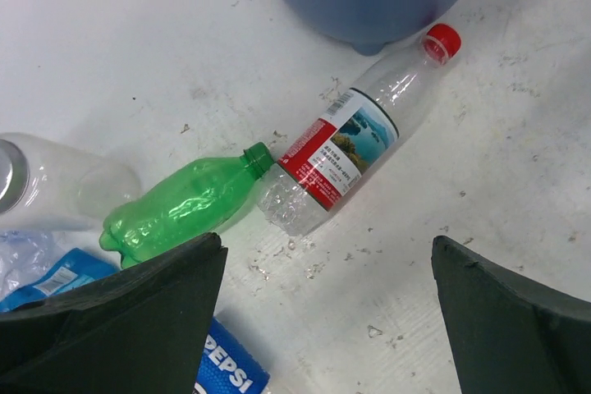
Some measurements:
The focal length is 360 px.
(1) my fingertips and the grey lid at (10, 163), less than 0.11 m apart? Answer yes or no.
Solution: no
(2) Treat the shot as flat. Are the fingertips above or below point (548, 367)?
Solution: Above.
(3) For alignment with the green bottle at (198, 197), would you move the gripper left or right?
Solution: Left!
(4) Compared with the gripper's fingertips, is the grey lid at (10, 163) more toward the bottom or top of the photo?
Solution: Top.
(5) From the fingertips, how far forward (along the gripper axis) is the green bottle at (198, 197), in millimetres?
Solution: About 109 mm.
